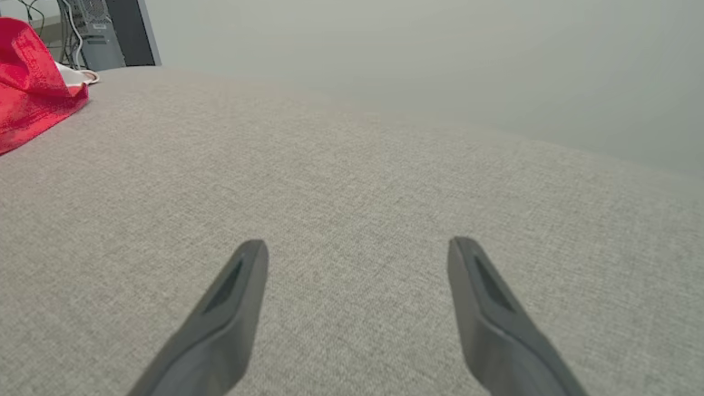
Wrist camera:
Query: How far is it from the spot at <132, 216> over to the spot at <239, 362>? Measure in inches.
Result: Around 6.3 inches.
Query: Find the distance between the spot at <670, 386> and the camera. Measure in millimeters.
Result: Around 126 millimeters.
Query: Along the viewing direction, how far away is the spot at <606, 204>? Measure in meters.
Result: Around 0.218 meters.
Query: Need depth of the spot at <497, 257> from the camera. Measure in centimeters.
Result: Around 17.9 centimeters.
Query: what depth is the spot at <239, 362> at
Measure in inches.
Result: Around 3.2 inches.
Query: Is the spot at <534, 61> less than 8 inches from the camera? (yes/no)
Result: No.
